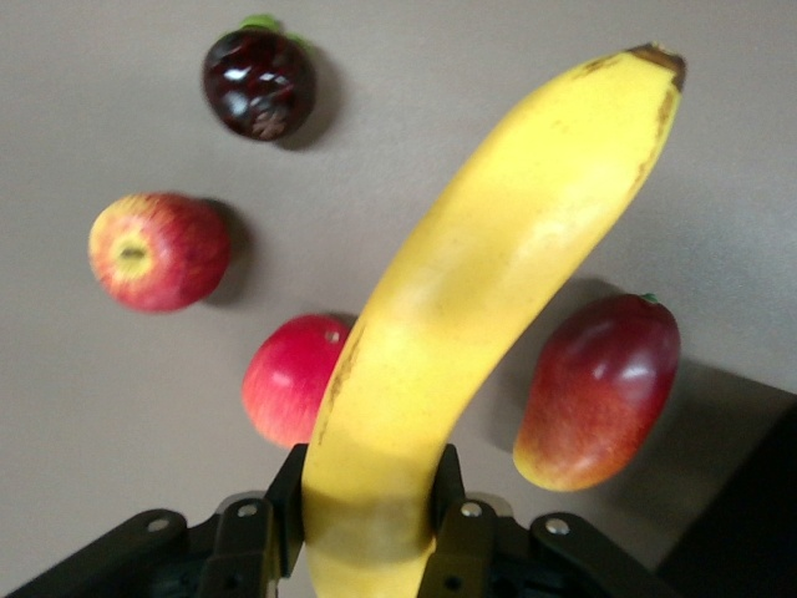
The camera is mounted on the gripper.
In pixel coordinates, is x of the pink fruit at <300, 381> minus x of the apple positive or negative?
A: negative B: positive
B

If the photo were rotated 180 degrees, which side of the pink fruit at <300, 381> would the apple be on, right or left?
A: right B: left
A

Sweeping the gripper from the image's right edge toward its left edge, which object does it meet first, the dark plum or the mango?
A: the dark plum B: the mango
B

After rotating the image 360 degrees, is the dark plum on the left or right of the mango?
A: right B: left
B

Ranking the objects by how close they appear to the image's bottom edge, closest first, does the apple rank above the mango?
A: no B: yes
A

